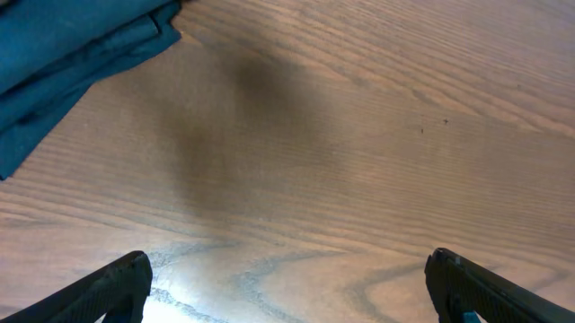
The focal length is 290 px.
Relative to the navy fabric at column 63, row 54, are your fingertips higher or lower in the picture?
lower

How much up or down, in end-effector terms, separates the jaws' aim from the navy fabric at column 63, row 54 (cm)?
up: 5.0

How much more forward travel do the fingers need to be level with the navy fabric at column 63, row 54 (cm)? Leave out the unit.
14.9

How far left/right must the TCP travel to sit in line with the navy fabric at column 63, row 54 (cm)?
left: 16.2

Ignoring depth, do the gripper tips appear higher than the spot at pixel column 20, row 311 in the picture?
yes

